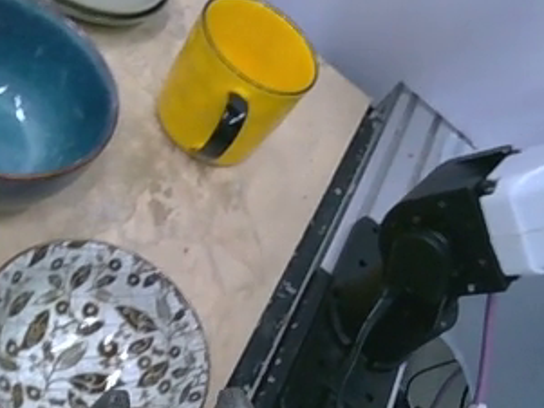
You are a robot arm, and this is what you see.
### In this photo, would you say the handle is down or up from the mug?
down

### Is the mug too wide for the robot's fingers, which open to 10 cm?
no

